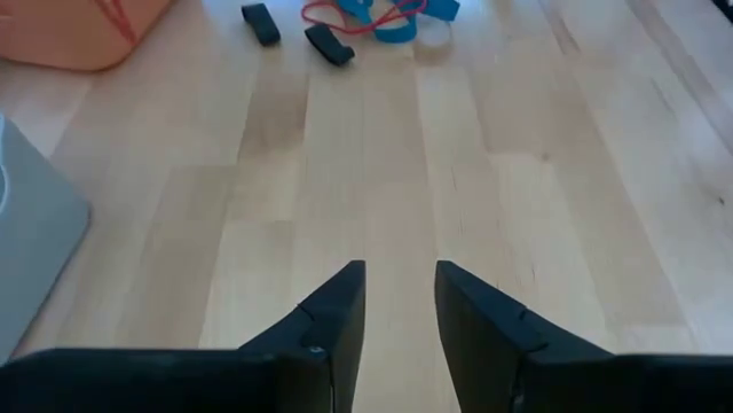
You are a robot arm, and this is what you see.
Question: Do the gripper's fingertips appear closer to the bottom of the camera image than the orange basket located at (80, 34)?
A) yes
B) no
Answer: A)

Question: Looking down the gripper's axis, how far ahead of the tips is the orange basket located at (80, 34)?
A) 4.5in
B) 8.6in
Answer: B)

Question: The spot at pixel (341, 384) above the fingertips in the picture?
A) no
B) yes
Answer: A)

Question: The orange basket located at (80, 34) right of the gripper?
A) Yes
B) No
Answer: B)

